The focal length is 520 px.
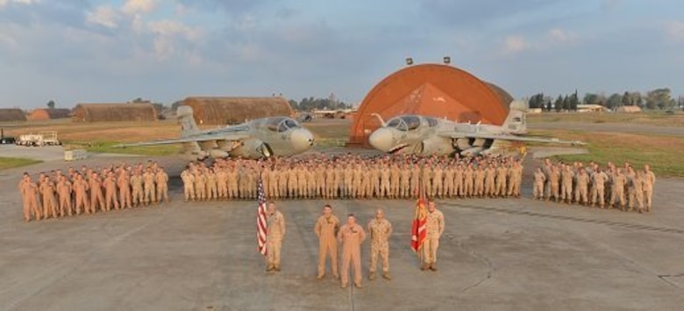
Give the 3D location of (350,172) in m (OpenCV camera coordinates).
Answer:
(0.26, 0.54, 16.42)

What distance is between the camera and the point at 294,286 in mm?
8867

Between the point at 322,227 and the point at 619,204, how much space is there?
1092 cm

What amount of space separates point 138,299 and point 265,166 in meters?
8.45

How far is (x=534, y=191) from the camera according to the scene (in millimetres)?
17000

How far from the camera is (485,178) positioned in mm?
17094

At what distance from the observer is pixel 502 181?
55.7ft

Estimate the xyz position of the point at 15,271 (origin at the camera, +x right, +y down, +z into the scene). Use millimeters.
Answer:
(-6162, 2192, 9852)

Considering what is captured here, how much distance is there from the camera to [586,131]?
162ft

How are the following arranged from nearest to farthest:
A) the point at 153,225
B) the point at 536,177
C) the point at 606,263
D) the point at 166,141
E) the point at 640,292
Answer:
1. the point at 640,292
2. the point at 606,263
3. the point at 153,225
4. the point at 536,177
5. the point at 166,141

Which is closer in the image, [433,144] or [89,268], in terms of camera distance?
[89,268]

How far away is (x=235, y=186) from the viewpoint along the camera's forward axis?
16750 mm

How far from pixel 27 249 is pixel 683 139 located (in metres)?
42.2

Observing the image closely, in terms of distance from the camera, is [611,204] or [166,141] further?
[166,141]

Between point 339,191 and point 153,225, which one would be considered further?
point 339,191

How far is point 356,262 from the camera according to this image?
8.76m

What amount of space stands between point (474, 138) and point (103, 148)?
91.4 feet

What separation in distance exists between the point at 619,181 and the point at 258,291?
11.3 metres

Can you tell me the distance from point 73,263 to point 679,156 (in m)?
31.0

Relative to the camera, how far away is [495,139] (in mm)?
21875

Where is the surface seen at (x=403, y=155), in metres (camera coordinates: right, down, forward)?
(2.42, -0.02, 20.45)

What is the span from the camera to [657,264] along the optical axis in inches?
395

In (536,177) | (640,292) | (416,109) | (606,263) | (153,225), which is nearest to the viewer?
(640,292)
